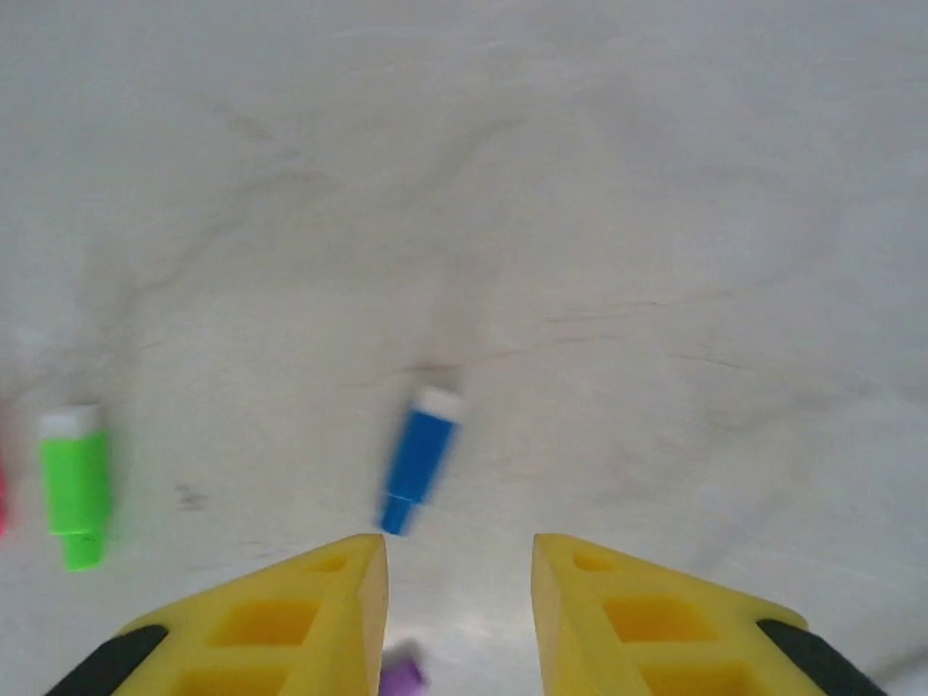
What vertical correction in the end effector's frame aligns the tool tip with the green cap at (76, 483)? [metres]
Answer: down 0.021 m
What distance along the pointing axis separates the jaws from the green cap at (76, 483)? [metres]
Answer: 0.045 m
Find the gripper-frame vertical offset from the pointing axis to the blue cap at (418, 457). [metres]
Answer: down 0.020 m
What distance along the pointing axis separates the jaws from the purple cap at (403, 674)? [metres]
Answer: 0.038 m
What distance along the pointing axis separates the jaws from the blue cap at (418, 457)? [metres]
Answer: 0.056 m
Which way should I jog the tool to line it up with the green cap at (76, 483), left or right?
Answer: left
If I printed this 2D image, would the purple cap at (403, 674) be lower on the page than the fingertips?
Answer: yes
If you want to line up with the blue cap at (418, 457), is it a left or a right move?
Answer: left
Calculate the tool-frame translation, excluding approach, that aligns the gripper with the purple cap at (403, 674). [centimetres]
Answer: left 1.6 cm / down 8.4 cm
